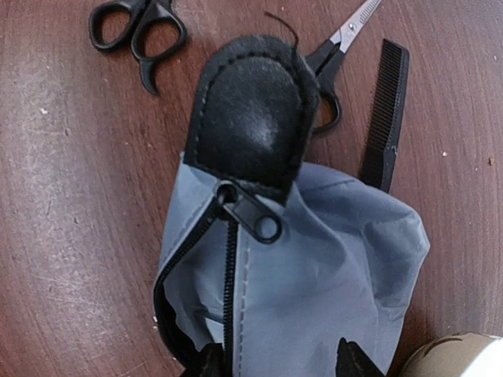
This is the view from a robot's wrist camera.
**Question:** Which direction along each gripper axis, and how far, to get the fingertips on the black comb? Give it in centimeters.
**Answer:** 7.1 cm to the right, 6.7 cm up, 12.1 cm forward

